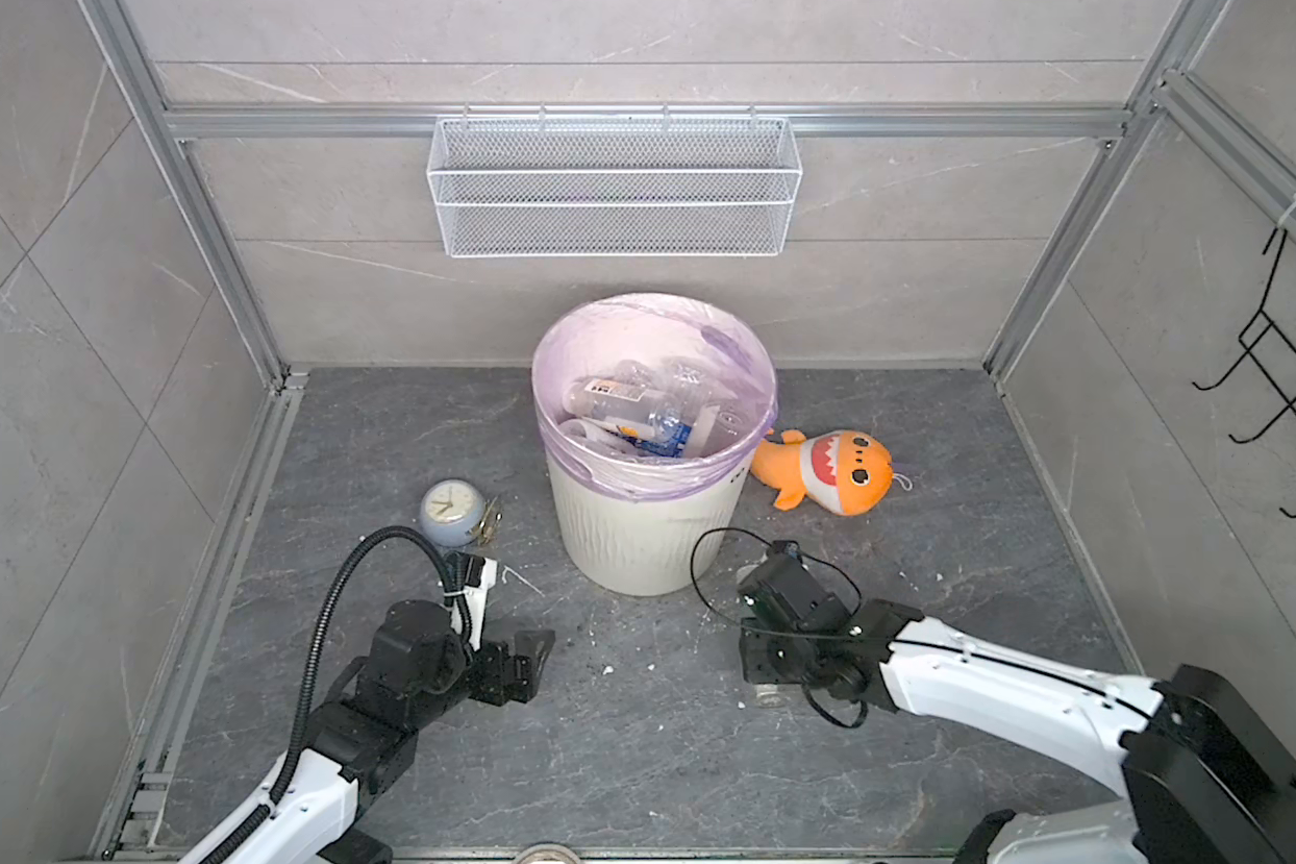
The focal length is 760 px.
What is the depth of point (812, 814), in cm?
81.1
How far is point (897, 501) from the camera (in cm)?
106.6
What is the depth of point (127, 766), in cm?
89.2
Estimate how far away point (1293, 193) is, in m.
0.715
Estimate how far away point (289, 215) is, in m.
1.042
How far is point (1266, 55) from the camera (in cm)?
77.4
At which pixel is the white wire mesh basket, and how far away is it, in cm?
(539, 197), 95.2 cm
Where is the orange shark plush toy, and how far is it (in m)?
(841, 473), 0.999 m
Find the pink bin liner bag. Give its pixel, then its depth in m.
(640, 397), 0.849 m
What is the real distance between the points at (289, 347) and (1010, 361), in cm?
117.0
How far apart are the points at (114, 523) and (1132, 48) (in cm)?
129.7
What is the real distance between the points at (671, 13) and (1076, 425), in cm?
80.2
